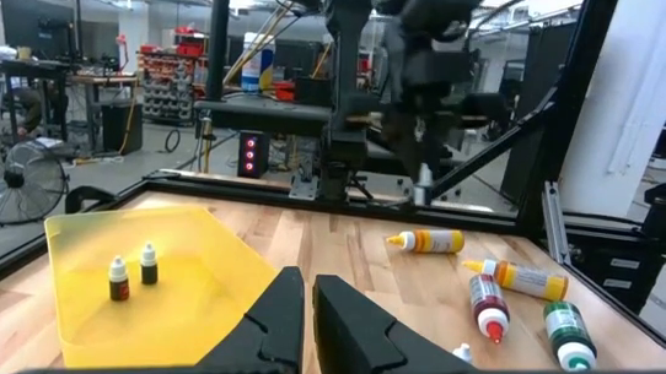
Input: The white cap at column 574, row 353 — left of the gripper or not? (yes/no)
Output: no
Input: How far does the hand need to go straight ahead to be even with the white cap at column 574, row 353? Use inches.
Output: The white cap at column 574, row 353 is 8.9 in ahead.
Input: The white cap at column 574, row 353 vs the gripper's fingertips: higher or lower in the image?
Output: The white cap at column 574, row 353 is lower in the image.
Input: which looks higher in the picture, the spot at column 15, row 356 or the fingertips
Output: In the picture, the fingertips appear higher than the spot at column 15, row 356.
